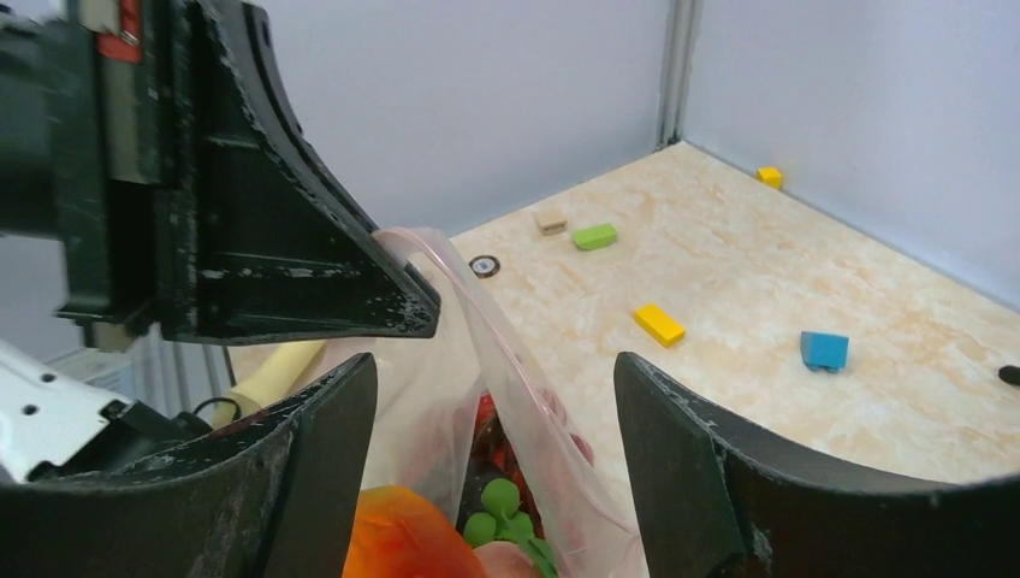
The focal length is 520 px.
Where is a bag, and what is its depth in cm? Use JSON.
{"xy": [426, 372], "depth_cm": 21.1}
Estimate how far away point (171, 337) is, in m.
0.15
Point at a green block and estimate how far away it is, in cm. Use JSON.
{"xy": [593, 237], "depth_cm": 63.7}
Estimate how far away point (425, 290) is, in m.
0.19
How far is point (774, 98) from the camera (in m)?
0.68
